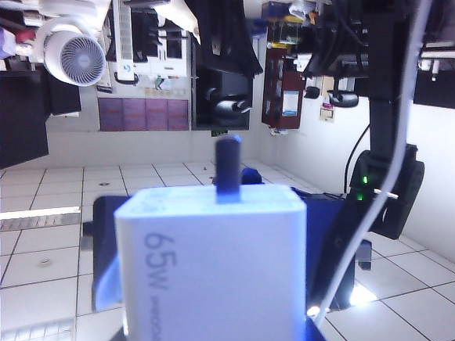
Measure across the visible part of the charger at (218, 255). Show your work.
Real size: about 4.1 cm
Opposite edges: (119, 255), (305, 255)
Size in pixels = 305 - 119 = 186 px
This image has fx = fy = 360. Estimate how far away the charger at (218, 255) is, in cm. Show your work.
Depth = focal length * real size / size in pixels = 360 * 4.1 / 186 = 7.9 cm
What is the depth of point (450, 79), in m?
3.550
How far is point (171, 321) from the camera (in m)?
0.079
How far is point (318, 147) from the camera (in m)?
5.584
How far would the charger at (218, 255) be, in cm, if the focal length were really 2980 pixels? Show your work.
Depth = focal length * real size / size in pixels = 2980 * 4.1 / 186 = 65.7 cm
